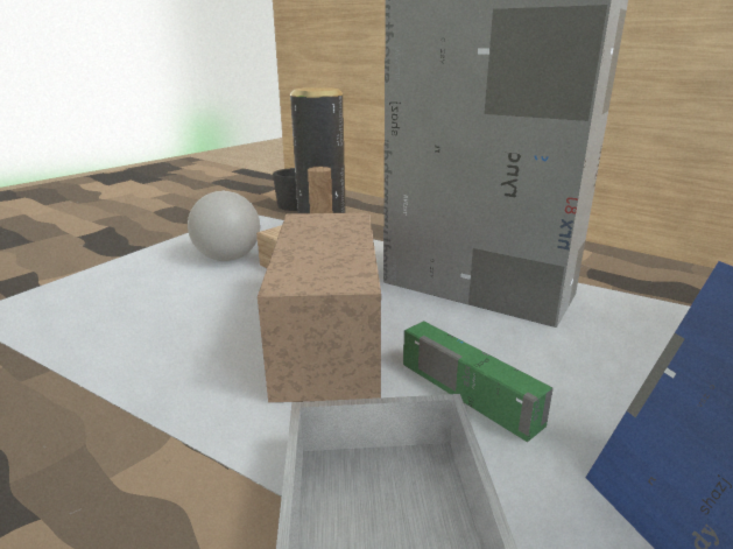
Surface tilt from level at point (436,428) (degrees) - 90°
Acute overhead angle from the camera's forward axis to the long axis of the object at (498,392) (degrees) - 40°
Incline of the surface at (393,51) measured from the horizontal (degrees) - 90°
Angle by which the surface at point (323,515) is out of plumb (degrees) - 90°
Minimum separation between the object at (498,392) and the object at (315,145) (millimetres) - 265 mm
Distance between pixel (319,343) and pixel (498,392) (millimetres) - 91 mm
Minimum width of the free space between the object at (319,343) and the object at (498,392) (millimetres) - 15 mm
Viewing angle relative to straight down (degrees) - 66°
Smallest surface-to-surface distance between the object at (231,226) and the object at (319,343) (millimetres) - 68 mm
